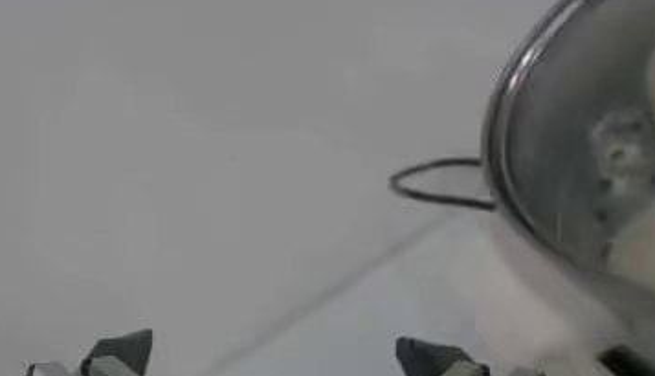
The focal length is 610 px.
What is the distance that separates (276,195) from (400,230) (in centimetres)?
12.8

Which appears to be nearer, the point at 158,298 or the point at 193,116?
the point at 193,116

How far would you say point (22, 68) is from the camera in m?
0.482

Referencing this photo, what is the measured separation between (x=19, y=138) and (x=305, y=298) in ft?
1.040

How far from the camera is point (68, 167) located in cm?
52.6

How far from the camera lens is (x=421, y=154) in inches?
22.45

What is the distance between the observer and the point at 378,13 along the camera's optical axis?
0.510 metres

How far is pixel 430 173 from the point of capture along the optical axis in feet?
1.898

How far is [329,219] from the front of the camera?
1.921 ft

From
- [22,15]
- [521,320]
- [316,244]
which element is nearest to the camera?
[521,320]

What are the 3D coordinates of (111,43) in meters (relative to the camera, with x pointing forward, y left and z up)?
(0.486, 0.181, 0.121)

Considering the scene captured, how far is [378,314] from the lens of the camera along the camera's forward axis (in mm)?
569

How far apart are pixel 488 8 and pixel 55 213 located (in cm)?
42.4

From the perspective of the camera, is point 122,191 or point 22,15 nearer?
point 22,15

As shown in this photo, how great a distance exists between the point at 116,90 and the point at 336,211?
231 millimetres

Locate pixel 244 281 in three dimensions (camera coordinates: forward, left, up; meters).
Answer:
(0.602, 0.084, -0.094)

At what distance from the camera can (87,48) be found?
1.588 feet

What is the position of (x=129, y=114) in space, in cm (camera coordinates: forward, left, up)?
(51.4, 17.5, 6.5)

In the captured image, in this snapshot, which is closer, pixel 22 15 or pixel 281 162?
pixel 22 15

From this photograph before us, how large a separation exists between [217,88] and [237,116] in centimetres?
3.0

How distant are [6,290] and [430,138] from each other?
1.442ft

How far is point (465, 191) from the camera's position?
59.0cm

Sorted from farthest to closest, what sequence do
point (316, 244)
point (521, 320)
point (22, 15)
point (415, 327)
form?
point (316, 244) → point (415, 327) → point (22, 15) → point (521, 320)
